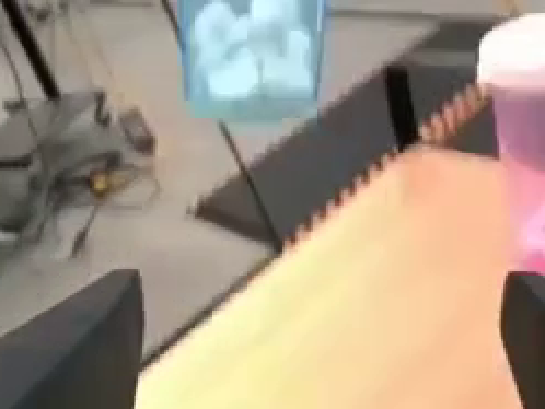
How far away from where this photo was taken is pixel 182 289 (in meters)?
1.924

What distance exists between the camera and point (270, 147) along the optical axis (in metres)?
2.453

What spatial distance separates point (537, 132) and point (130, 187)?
241.4 cm

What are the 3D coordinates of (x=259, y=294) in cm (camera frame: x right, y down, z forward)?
(-0.4, 2.6, 21.0)

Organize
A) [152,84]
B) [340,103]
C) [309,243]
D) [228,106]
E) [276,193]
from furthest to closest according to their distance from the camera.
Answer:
[152,84]
[340,103]
[276,193]
[309,243]
[228,106]

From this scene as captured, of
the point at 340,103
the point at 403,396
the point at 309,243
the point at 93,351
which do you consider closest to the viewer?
the point at 93,351

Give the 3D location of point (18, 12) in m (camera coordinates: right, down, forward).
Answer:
(-1.052, -0.797, 2.880)

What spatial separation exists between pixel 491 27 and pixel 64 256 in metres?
1.797

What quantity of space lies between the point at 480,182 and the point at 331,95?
2458 mm

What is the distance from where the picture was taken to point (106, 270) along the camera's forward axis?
2115 mm

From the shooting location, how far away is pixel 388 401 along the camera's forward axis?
16.5cm

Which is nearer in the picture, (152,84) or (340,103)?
(340,103)

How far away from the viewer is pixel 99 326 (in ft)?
0.285

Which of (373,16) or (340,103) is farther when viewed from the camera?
(373,16)

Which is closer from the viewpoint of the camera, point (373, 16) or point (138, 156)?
point (138, 156)

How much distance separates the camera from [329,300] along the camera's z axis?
200 millimetres

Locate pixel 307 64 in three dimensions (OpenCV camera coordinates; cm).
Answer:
(0.5, -2.0, 10.3)

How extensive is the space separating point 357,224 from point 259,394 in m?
0.070

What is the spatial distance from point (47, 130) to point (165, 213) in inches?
34.68

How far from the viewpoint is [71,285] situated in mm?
2101

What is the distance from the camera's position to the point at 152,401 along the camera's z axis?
186mm

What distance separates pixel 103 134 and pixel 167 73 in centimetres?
61.4

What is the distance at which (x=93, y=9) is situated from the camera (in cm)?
452.7
